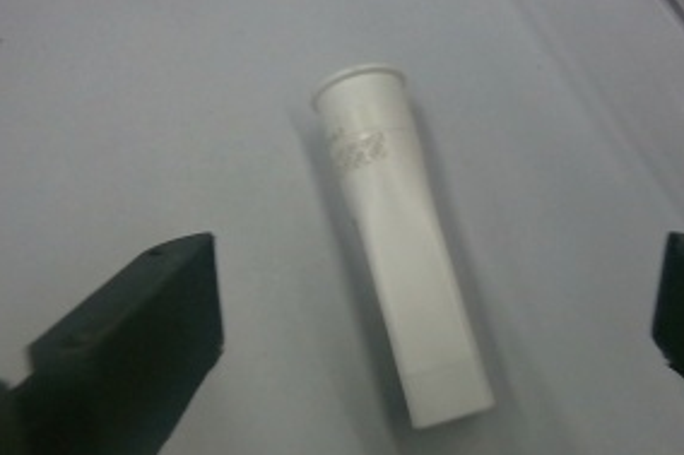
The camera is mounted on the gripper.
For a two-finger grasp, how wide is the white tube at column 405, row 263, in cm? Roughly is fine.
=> 2cm
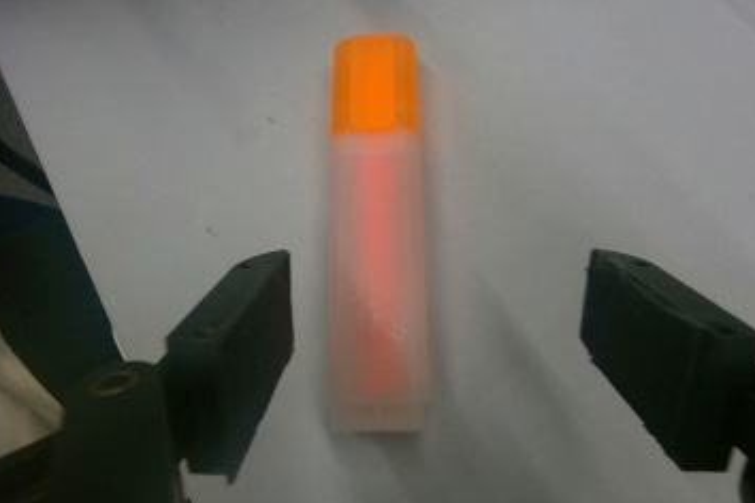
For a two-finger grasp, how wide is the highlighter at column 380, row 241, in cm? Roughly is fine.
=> 3cm
